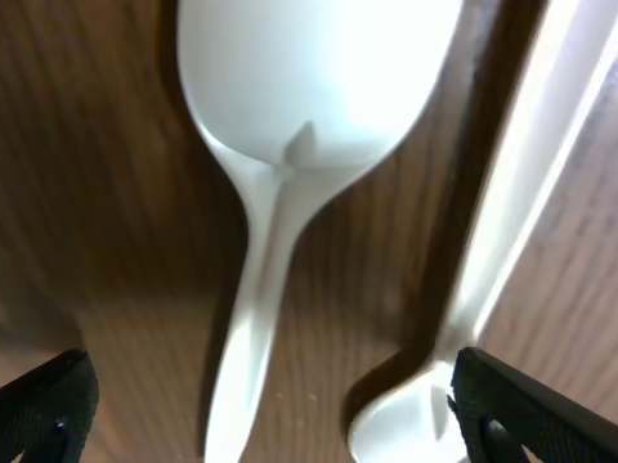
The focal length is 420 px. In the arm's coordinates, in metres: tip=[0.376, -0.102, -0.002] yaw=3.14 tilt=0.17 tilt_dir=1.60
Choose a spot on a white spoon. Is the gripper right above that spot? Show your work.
White spoon: at (309, 72)
Going straight down, the gripper lands at: (265, 355)
Error right in the picture ≈ 0.007 m
Error up in the picture ≈ 0.067 m
Picture right, in the arm's axes = (cos(yaw), sin(yaw)) = (cos(3.14), sin(3.14)) = (-1.000, 0.002)
Picture up, in the arm's axes = (-sin(yaw), cos(yaw)) = (-0.002, -1.000)
Move = error right × picture right + error up × picture up = 0.007 × (-1.000, 0.002) + 0.067 × (-0.002, -1.000) = (-0.007, -0.067) m
New position = tip + move = (0.376, -0.102) + (-0.007, -0.067) = (0.369, -0.169) m
Length of the move = √((-0.007)² + (-0.067)²) = 0.067 m
Lined up (within 0.02 m)? 0.067 ≥ 0.02, so no
